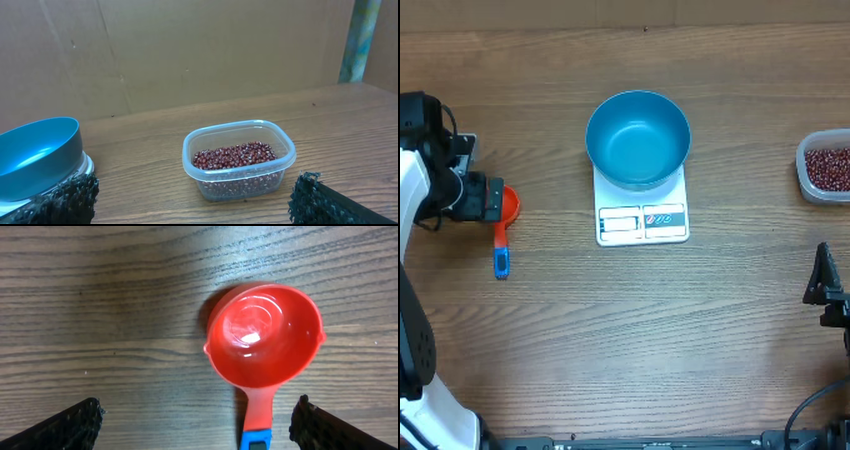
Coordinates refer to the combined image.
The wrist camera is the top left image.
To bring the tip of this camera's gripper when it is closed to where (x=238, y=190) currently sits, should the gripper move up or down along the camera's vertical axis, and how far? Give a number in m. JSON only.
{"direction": "down", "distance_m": 0.076}

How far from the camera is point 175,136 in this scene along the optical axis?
480 mm

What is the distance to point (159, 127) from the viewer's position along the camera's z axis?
0.532 meters

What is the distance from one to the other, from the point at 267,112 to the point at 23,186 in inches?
19.86

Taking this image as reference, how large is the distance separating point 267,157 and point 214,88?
1.111ft

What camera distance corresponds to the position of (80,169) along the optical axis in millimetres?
354

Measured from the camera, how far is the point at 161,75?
591 mm

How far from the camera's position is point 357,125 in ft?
1.401

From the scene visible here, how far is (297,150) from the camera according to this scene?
1.250 feet

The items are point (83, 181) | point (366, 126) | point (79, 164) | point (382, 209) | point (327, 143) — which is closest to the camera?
point (83, 181)

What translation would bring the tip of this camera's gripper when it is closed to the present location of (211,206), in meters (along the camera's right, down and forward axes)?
(0.021, 0.105, 0.201)

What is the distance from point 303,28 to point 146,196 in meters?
0.574

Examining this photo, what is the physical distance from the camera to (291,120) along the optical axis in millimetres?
480

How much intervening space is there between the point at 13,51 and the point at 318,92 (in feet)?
2.815

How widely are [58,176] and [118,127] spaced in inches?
9.88

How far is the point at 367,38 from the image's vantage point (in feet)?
1.896

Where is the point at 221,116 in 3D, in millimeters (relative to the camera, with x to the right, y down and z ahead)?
(66, 13, 545)

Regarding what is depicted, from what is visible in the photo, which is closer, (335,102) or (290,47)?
(335,102)

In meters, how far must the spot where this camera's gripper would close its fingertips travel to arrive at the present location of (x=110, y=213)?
0.279

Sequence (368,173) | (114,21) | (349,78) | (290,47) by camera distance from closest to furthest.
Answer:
1. (368,173)
2. (114,21)
3. (290,47)
4. (349,78)

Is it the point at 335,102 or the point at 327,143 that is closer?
the point at 327,143

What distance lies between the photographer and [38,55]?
543mm

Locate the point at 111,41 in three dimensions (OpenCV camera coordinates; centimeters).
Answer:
(-23.0, -18.5, 54.0)

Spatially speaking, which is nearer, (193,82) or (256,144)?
(256,144)

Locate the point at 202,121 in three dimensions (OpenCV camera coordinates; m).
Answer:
(0.014, 0.028, 0.530)

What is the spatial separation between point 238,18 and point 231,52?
3.53 inches

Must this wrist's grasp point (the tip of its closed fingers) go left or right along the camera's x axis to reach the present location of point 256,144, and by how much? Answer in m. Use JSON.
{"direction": "right", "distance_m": 0.105}
